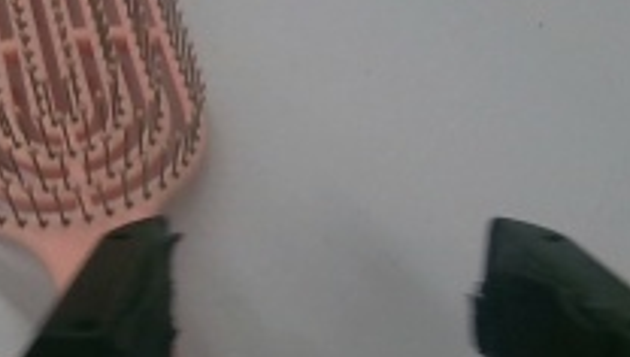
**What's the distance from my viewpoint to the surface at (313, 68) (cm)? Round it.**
20

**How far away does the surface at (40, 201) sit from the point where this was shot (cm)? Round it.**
15

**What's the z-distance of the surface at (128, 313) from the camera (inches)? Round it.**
3

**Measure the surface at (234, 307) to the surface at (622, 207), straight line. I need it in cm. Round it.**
12

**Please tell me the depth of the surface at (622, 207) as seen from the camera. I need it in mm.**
199

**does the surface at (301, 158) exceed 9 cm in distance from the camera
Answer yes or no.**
yes

